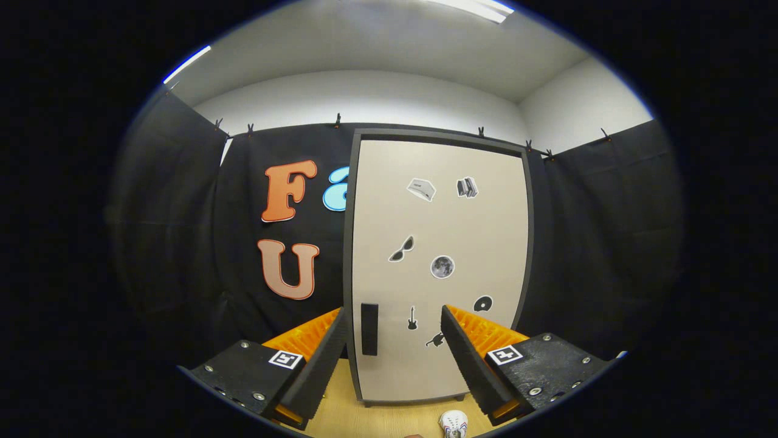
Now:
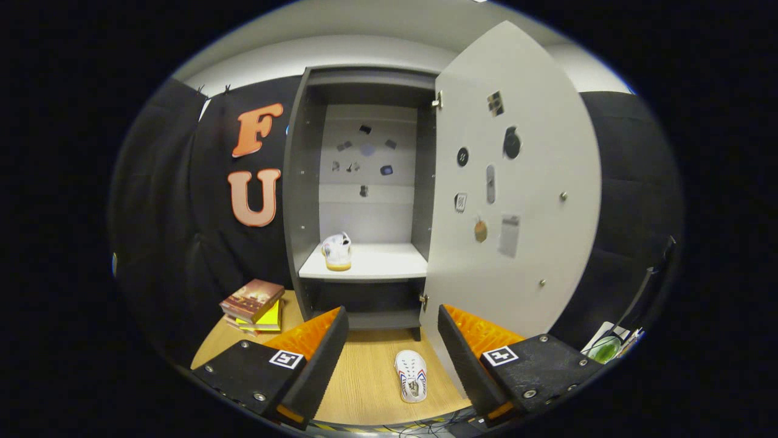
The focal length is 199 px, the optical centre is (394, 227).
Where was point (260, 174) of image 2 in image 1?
[295, 247]
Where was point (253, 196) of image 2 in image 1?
[288, 269]
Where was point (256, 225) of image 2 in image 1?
[292, 298]
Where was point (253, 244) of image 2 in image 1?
[289, 313]
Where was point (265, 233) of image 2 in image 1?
[303, 306]
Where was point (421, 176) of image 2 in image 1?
hidden
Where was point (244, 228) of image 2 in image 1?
[278, 297]
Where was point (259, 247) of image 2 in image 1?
[295, 317]
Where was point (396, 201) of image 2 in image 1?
hidden
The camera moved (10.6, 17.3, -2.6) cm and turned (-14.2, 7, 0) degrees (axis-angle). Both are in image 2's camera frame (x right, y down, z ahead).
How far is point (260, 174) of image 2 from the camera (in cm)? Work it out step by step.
In image 1: (295, 247)
Lens distortion: too large to triangulate
Depth by eye ≈ 69.9 cm
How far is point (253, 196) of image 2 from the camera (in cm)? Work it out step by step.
In image 1: (288, 269)
Lens distortion: too large to triangulate
Depth by eye ≈ 71.9 cm
